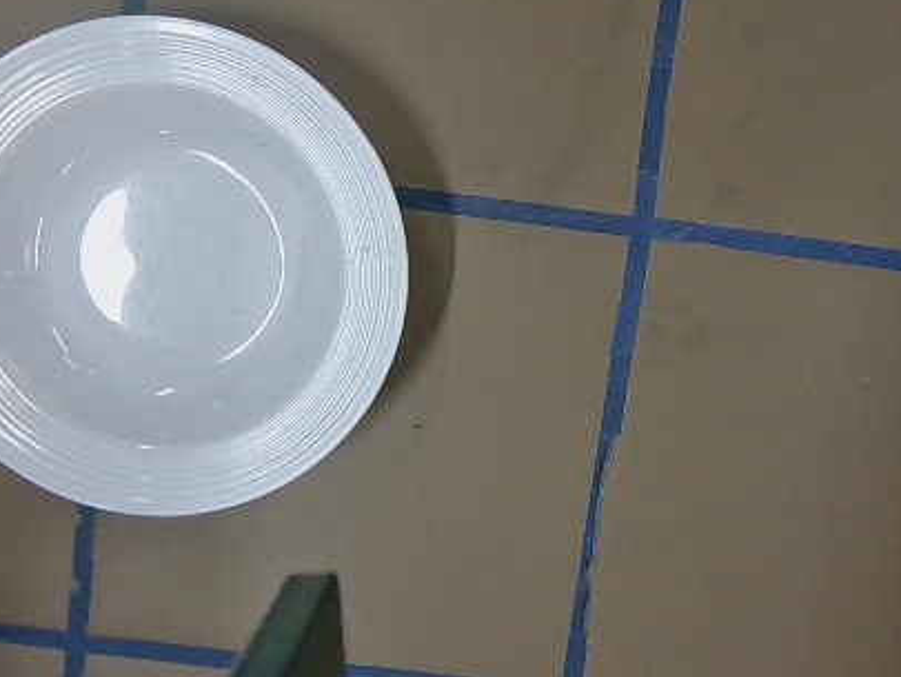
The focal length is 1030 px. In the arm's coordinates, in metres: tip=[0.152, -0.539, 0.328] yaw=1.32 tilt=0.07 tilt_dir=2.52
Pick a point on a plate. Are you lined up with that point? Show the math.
Plate: pixel (152, 238)
Spot straight below the gripper: (584, 305)
Offset right in the picture ≈ -0.200 m
Offset up in the picture ≈ 0.038 m
Picture right, in the arm's axes = (cos(yaw), sin(yaw)) = (cos(1.32), sin(1.32)) = (0.248, 0.969)
Picture up, in the arm's axes = (-sin(yaw), cos(yaw)) = (-0.969, 0.248)
Move = offset right × picture right + offset up × picture up = -0.200 × (0.248, 0.969) + 0.038 × (-0.969, 0.248) = (-0.086, -0.184) m
Target = tip + move = (0.152, -0.539) + (-0.086, -0.184) = (0.066, -0.723) m
Distance to move = √((-0.086)² + (-0.184)²) = 0.203 m
Lined up (within 0.02 m)? 0.203 ≥ 0.02, so no
